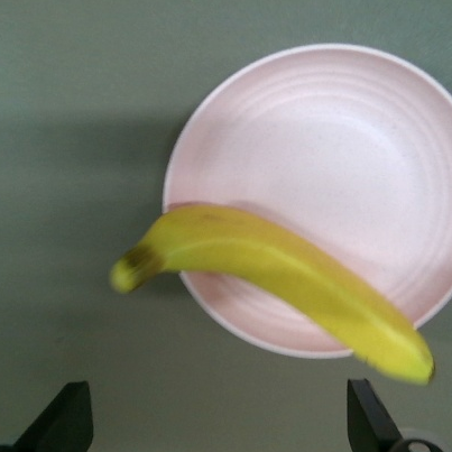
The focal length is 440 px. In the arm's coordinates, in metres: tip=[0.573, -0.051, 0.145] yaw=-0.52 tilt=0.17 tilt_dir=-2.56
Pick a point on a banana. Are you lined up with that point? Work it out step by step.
Banana: at (194, 237)
Where the gripper would land: (246, 261)
Offset right in the picture ≈ -0.026 m
Offset up in the picture ≈ 0.030 m
Picture right, in the arm's axes = (cos(yaw), sin(yaw)) = (cos(-0.52), sin(-0.52)) = (0.868, -0.497)
Picture up, in the arm's axes = (-sin(yaw), cos(yaw)) = (0.497, 0.868)
Move = offset right * picture right + offset up * picture up = -0.026 * (0.868, -0.497) + 0.030 * (0.497, 0.868) = (-0.008, 0.039) m
Goal = tip + move = (0.573, -0.051) + (-0.008, 0.039) = (0.565, -0.012) m
Length of the move = sqrt((-0.008)^2 + 0.039^2) = 0.040 m
Lined up (within 0.02 m)? 0.040 >= 0.02, so no
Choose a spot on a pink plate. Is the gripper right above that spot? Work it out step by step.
Pink plate: at (337, 141)
Where the gripper would land: (246, 261)
Offset right in the picture ≈ 0.057 m
Offset up in the picture ≈ 0.081 m
Picture right, in the arm's axes = (cos(yaw), sin(yaw)) = (cos(-0.52), sin(-0.52)) = (0.868, -0.497)
Picture up, in the arm's axes = (-sin(yaw), cos(yaw)) = (0.497, 0.868)
Move = offset right * picture right + offset up * picture up = 0.057 * (0.868, -0.497) + 0.081 * (0.497, 0.868) = (0.090, 0.042) m
Goal = tip + move = (0.573, -0.051) + (0.090, 0.042) = (0.663, -0.009) m
Length of the move = sqrt(0.090^2 + 0.042^2) = 0.099 m
Lined up (within 0.02 m)? 0.099 >= 0.02, so no
